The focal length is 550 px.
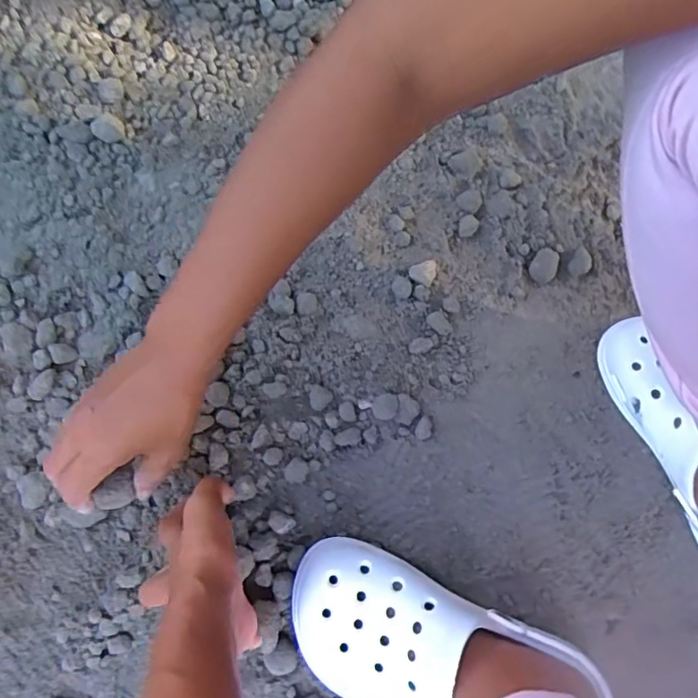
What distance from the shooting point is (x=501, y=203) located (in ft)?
1.776

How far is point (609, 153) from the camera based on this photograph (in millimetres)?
559

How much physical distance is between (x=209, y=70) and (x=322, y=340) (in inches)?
11.71

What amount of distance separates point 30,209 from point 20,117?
9.2 cm

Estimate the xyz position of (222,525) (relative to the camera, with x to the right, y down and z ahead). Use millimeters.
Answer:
(-78, 109, 337)

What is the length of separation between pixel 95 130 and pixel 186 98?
0.303 feet

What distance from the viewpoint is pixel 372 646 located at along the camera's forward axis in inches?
15.54

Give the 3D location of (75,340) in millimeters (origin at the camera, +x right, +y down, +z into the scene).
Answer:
(-249, -8, 500)

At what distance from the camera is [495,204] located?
54.2cm

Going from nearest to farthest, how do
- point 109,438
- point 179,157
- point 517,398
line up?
1. point 109,438
2. point 517,398
3. point 179,157

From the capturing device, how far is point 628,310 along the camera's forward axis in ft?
1.708

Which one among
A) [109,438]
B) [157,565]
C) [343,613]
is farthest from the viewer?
[157,565]

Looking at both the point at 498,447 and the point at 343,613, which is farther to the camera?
the point at 498,447

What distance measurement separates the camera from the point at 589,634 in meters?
0.438

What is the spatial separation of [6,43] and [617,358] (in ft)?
2.158

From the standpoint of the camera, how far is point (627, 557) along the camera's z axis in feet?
1.495

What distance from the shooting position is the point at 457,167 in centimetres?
54.4

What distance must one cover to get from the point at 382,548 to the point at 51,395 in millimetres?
316

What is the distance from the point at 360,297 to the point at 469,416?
150mm

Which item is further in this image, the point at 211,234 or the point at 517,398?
the point at 517,398

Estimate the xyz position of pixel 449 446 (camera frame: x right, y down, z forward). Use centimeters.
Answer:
(8.8, 8.5, 47.8)

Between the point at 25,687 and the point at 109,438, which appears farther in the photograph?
the point at 25,687

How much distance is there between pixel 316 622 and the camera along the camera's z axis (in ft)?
1.323
